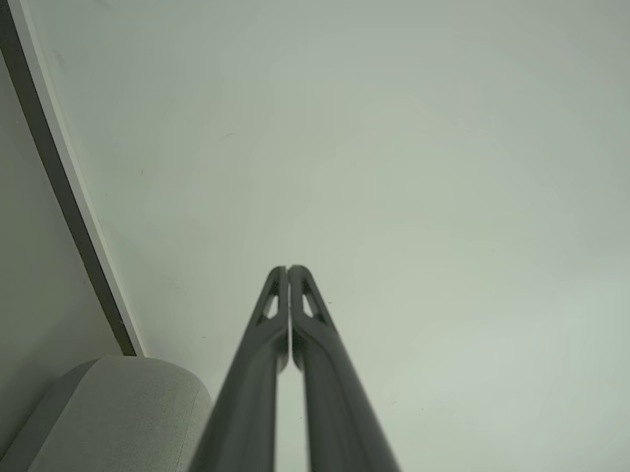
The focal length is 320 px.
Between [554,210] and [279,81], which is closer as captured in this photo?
[279,81]

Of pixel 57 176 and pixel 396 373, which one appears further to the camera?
pixel 396 373

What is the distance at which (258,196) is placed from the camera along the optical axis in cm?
65.7

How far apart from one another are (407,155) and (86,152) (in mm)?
620

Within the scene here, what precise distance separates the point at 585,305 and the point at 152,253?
3.532ft

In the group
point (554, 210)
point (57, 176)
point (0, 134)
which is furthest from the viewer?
point (554, 210)

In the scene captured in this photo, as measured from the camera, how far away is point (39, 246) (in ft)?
1.90

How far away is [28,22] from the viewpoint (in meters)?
0.46

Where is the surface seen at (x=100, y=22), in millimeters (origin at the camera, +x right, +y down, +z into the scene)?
(-343, -345, 484)

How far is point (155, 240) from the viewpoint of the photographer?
2.275 ft

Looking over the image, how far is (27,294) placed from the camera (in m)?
0.55

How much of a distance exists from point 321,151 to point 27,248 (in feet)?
1.94

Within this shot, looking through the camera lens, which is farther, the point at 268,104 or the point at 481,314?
the point at 481,314

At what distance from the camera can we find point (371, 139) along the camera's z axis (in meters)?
0.61

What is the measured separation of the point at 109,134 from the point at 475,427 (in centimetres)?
140.9

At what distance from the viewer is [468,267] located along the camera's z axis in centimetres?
77.9

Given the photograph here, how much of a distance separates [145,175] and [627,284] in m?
1.15

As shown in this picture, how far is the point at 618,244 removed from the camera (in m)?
0.76

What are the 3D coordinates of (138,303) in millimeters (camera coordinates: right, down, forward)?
(-457, 174, 784)

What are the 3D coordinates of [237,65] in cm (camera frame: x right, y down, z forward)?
(-12.9, -28.6, 53.4)

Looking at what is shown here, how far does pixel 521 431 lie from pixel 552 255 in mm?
791

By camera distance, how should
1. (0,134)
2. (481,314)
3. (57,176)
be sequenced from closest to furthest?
(0,134)
(57,176)
(481,314)

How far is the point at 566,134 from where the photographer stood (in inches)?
24.77
